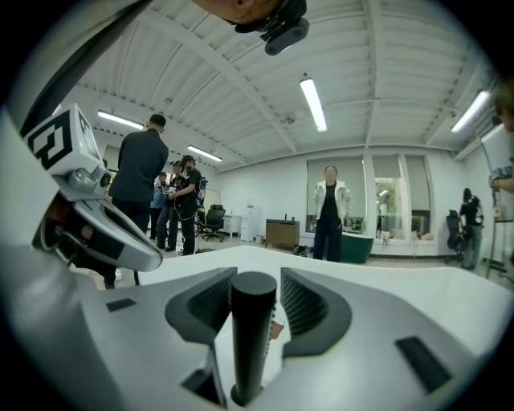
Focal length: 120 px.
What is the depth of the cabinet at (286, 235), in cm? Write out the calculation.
Real span ~ 79.8 cm
Edge pixels: (266, 234), (299, 236)
Span in pixels = sqrt((299 - 266)**2 + (236 - 234)**2) = 33 px
Distance from the camera = focal length * real span / span in pixels = 120 * 79.8 / 33 = 290.2 cm
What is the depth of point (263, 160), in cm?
372.8
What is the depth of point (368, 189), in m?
2.250
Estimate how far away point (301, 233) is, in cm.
308.1
